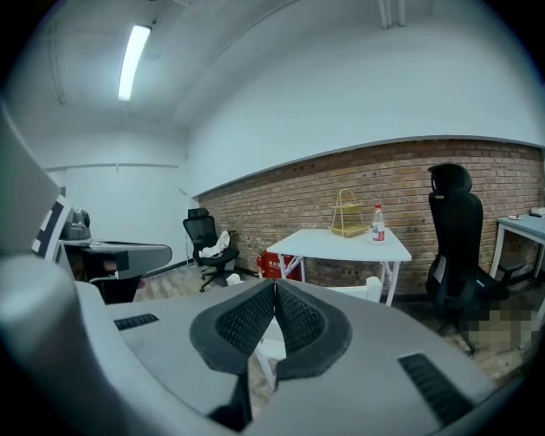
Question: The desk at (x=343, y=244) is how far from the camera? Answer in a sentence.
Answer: From where the picture was taken, the desk at (x=343, y=244) is about 0.72 meters away.

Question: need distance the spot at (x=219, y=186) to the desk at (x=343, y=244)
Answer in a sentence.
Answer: A straight line from the spot at (x=219, y=186) to the desk at (x=343, y=244) would be 1.91 meters long.

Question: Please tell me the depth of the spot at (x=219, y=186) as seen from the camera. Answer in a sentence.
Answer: Relative to the camera, the spot at (x=219, y=186) sits at a depth of 1.98 meters.

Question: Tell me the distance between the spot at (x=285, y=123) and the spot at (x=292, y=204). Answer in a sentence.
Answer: The straight-line distance between the spot at (x=285, y=123) and the spot at (x=292, y=204) is 0.83 meters.

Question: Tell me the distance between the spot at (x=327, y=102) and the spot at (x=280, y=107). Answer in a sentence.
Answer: Going straight from the spot at (x=327, y=102) to the spot at (x=280, y=107) covers 0.49 meters.

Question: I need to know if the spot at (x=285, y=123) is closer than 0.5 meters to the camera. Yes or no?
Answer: no

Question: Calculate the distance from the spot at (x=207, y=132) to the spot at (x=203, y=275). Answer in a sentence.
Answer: The spot at (x=207, y=132) and the spot at (x=203, y=275) sit about 2.43 meters from each other.

